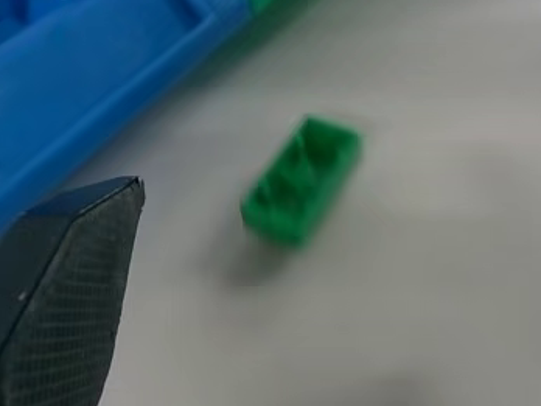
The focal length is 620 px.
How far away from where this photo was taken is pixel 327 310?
13.6 centimetres

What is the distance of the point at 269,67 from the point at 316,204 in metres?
0.066

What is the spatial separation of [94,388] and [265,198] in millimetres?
73

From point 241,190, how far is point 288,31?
0.234 feet

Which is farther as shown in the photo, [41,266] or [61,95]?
[61,95]

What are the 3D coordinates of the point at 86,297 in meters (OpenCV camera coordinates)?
(-0.023, 0.012, 0.078)

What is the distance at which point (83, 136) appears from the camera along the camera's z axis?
0.454ft

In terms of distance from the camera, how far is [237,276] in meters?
0.144

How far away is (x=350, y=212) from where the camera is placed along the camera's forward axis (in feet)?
0.497

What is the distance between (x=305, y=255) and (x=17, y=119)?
0.070 m

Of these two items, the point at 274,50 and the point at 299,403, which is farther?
the point at 274,50

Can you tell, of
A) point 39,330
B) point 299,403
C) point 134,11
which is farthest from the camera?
point 134,11

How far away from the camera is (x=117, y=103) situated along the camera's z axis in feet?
0.471

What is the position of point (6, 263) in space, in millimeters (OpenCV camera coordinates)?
(-29, 7, 69)

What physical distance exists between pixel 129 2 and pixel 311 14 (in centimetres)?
7.8

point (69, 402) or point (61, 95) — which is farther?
point (61, 95)

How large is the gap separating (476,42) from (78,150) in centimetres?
12.4

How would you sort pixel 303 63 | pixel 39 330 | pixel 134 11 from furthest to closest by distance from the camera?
pixel 303 63, pixel 134 11, pixel 39 330

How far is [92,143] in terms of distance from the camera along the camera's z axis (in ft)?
0.463

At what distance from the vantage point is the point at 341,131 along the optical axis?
0.155 meters

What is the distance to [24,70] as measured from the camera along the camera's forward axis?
0.135 metres

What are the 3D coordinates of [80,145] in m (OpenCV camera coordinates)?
(-0.042, -0.013, 0.138)

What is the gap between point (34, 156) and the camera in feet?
0.432
